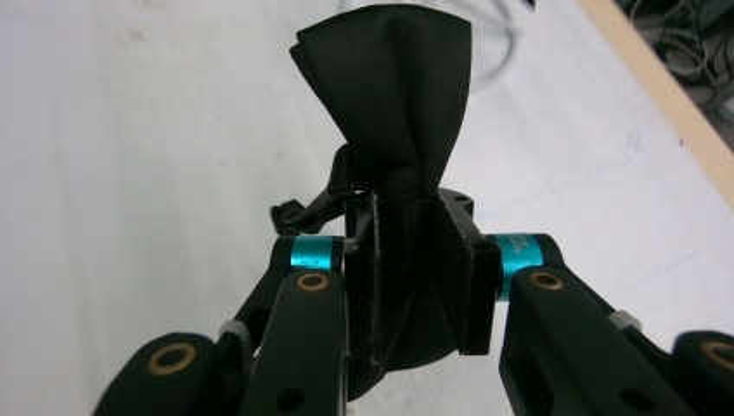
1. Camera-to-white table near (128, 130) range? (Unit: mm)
217 millimeters.
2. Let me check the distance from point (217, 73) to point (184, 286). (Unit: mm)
136 millimeters.
